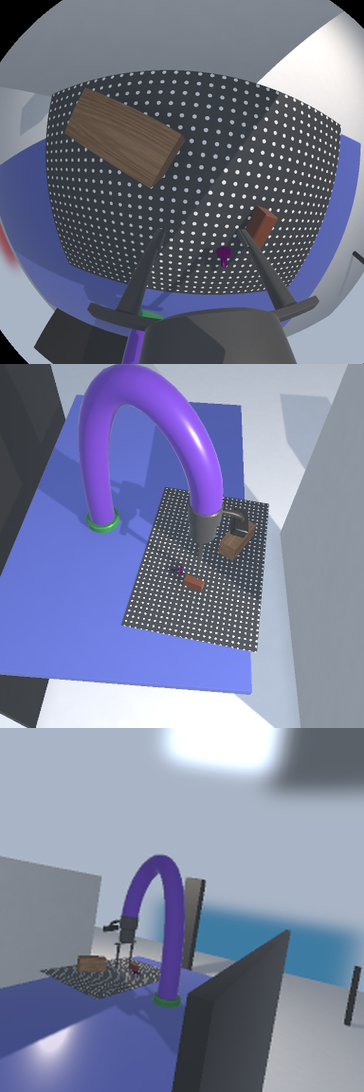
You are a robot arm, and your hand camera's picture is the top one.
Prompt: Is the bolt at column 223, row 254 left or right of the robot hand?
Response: right

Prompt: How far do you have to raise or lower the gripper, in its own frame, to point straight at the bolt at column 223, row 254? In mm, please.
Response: 40 down

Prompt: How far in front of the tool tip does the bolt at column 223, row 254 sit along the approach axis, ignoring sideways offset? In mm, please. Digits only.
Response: 12

